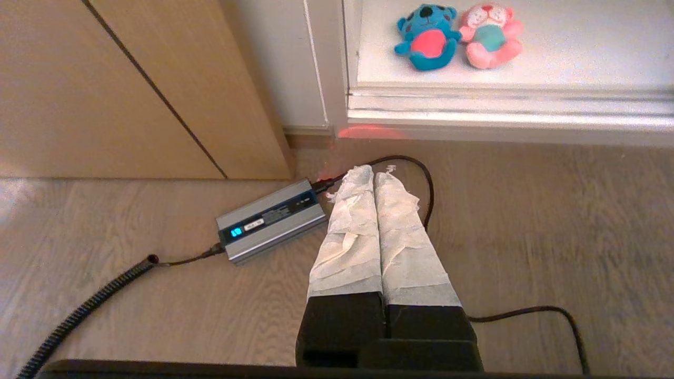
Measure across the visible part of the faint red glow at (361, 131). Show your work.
Physical size ≈ 14.4 cm
Edges: (339, 131), (397, 131)
Apparent size = 397 - 339 = 58 px
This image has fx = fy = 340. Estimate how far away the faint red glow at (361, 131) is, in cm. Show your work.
Distance = focal length × physical size / apparent size = 340 × 14.4 / 58 = 84.4 cm
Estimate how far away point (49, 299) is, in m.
0.769
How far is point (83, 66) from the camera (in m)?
0.507
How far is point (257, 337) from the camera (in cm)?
69.8
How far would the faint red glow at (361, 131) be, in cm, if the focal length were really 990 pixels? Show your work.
Distance = focal length × physical size / apparent size = 990 × 14.4 / 58 = 245.8 cm
